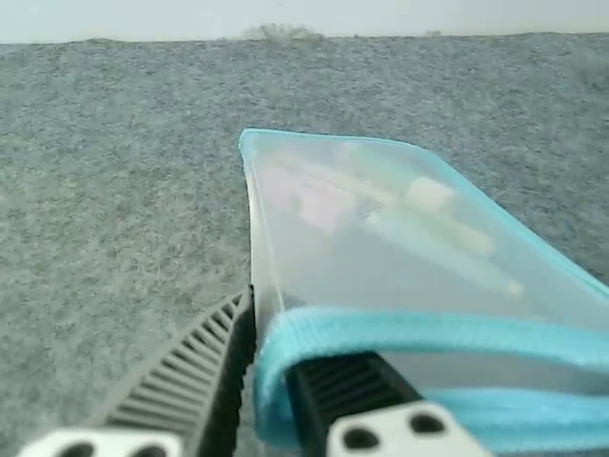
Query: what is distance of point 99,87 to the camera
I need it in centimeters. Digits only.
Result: 32.0
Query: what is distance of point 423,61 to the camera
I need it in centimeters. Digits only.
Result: 36.2
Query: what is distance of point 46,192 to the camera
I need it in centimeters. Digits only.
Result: 25.2
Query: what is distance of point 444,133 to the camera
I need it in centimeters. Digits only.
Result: 30.3
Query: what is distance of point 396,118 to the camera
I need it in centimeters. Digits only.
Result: 31.2
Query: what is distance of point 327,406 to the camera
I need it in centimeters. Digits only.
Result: 8.6
